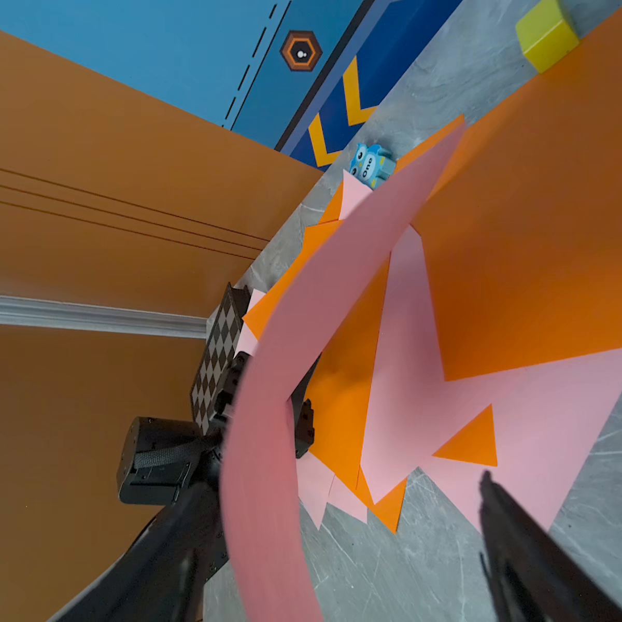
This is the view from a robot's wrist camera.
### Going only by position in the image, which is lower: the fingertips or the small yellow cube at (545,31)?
In the image, the fingertips appear lower than the small yellow cube at (545,31).

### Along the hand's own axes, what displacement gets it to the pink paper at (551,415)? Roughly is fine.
It's 14 cm right, 9 cm down and 13 cm forward.

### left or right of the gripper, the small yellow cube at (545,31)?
Right!

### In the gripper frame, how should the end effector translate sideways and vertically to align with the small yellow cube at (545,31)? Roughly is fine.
You'd move 14 cm right and 14 cm up.

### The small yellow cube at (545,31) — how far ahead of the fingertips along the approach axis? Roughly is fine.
25 cm ahead.

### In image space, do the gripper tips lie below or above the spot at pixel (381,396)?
The gripper tips appear below the spot at pixel (381,396) in the picture.

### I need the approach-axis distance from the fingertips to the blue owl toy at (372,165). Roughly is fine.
38 cm forward.

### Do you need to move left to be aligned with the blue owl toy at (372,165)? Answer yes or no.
no

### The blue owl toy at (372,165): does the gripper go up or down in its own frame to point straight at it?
Shift up.

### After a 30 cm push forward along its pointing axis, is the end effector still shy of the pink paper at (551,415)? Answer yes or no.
no

